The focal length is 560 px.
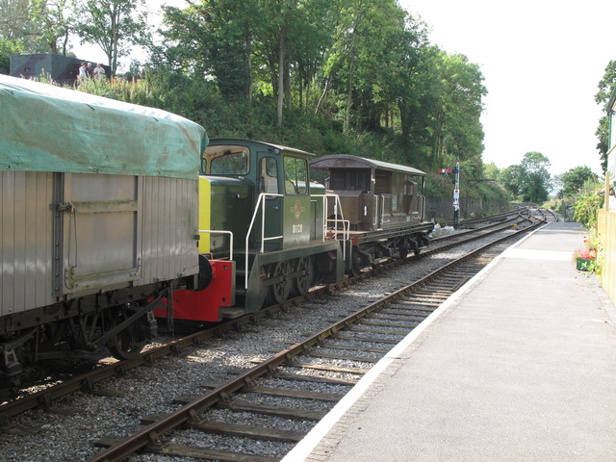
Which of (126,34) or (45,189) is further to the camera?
(126,34)

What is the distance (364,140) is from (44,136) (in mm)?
37996

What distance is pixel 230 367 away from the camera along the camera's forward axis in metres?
6.94

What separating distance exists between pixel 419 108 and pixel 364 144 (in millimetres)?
10278

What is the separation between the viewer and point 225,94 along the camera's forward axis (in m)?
31.6

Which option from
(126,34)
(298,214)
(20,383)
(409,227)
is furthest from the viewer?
(126,34)

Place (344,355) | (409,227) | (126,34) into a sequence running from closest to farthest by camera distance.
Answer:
(344,355)
(409,227)
(126,34)

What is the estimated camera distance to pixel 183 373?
260 inches

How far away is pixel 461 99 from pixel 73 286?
191ft

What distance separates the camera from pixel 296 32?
3397 cm

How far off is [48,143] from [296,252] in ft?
19.6

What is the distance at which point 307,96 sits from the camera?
41.9 metres

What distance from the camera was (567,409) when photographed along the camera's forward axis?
199 inches

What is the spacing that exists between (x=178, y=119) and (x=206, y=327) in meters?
3.55

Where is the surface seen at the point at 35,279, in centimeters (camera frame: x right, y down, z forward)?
(-234, 42, 477)

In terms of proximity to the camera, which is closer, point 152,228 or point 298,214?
point 152,228

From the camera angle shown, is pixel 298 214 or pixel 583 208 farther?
pixel 583 208

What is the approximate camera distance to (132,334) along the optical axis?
6.80 meters

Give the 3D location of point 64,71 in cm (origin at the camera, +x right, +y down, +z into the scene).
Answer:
(-1000, -655, 2291)

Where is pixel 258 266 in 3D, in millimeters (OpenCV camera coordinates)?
(-792, 561, 8898)

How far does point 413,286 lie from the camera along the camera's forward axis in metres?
13.2

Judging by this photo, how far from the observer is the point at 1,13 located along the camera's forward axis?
45031 mm

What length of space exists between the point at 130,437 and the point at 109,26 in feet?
101
